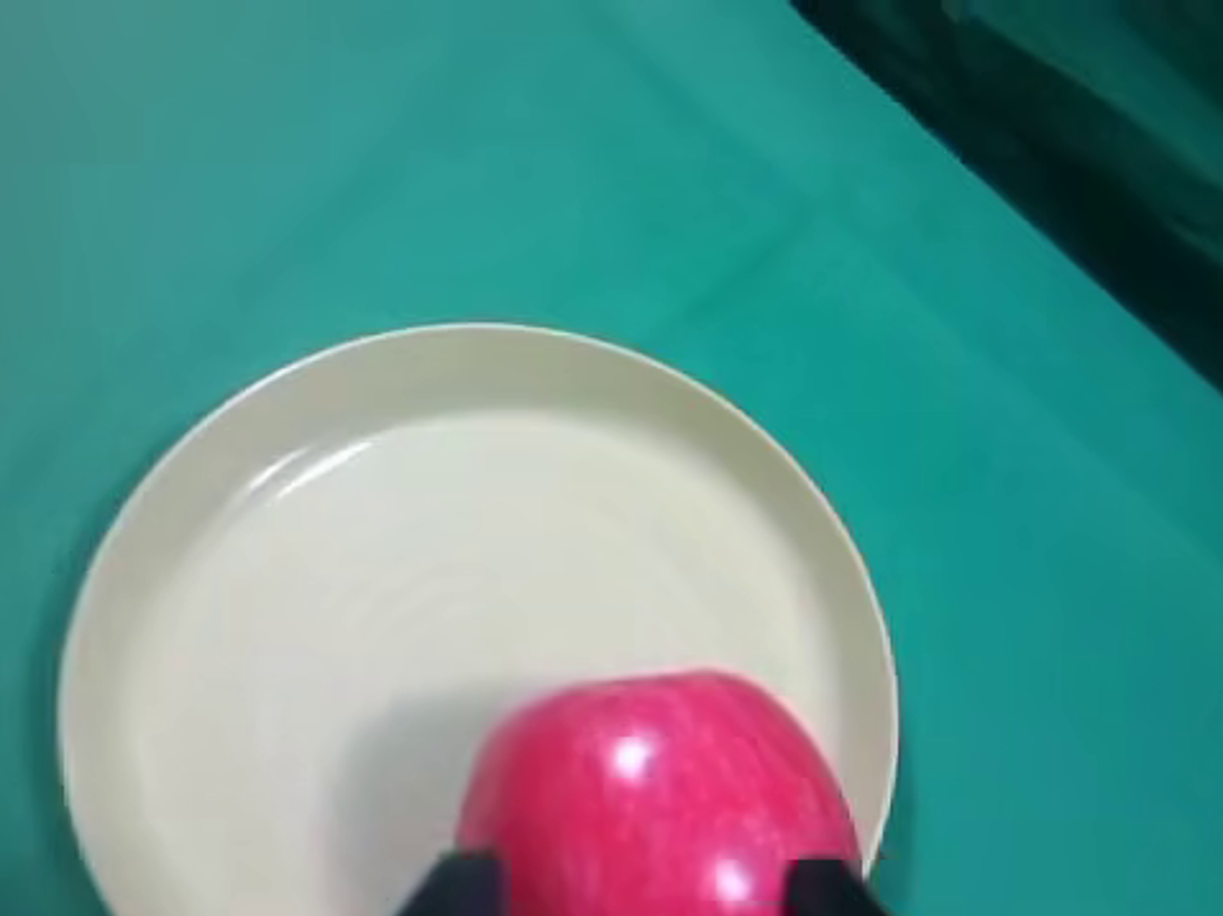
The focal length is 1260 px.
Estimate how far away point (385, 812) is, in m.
0.285
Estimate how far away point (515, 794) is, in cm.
20.9
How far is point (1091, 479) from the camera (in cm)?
34.1
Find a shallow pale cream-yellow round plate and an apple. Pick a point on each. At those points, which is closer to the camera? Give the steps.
Shallow pale cream-yellow round plate: pixel (433, 525), depth ≈ 30.9 cm
Apple: pixel (643, 807), depth ≈ 19.9 cm
Comparison: 19.9 < 30.9
Closer: apple
